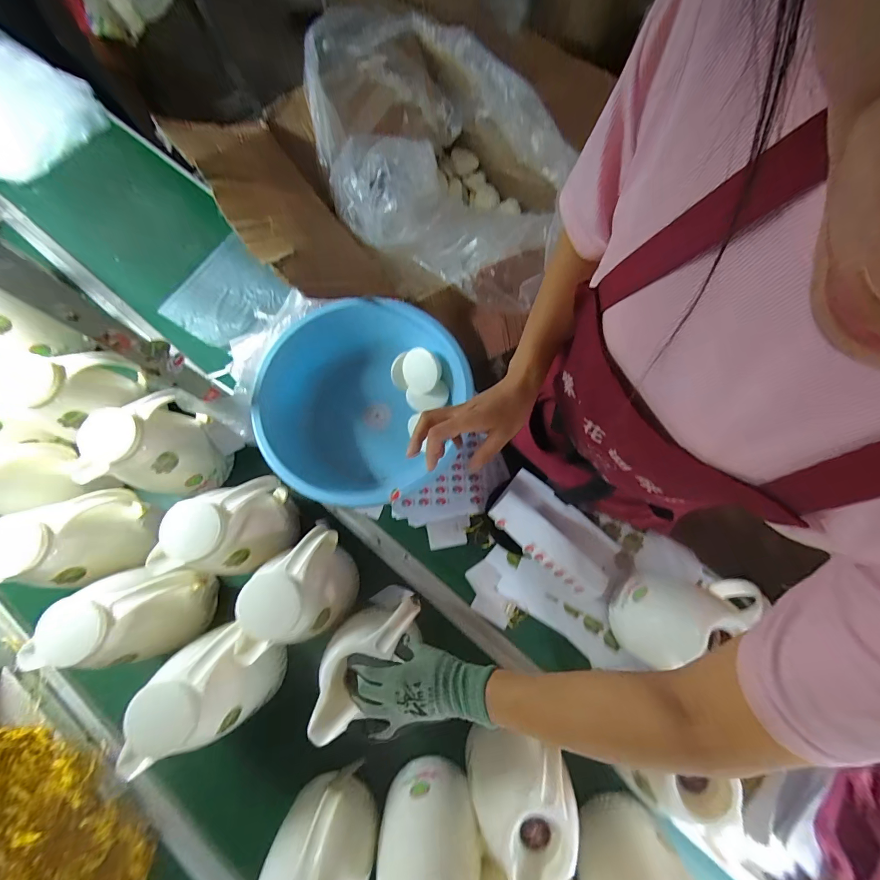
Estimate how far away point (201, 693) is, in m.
0.49
